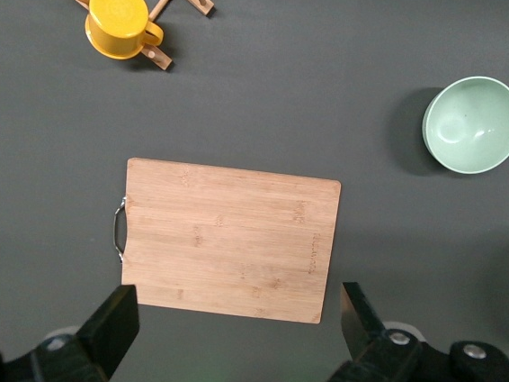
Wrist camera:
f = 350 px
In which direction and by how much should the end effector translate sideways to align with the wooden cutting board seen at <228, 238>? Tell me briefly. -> Probably 0.044 m left.
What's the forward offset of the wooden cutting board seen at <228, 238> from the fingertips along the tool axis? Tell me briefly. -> Looks like 0.382 m.
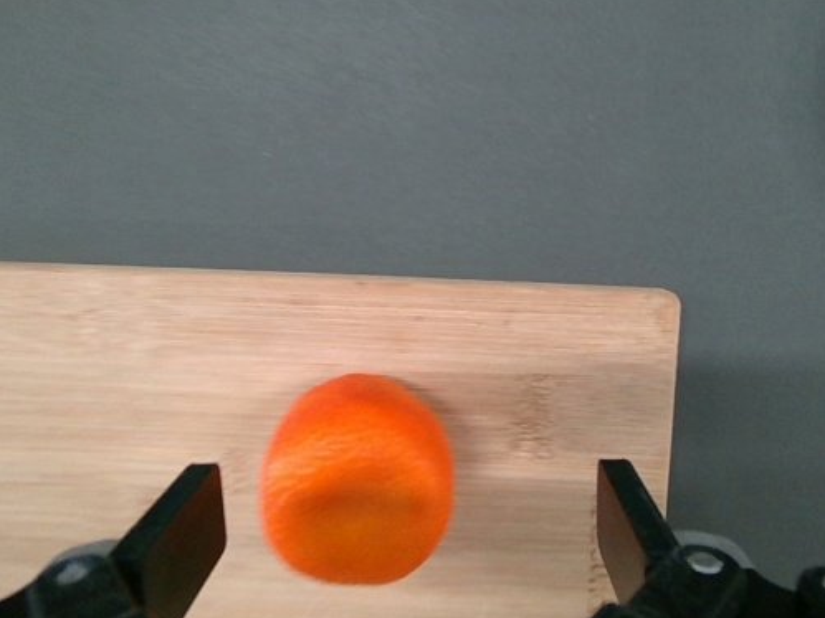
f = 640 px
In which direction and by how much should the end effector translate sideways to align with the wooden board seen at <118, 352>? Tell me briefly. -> Probably 0.128 m left.
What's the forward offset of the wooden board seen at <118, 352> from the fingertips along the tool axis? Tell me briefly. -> Looks like 0.100 m.
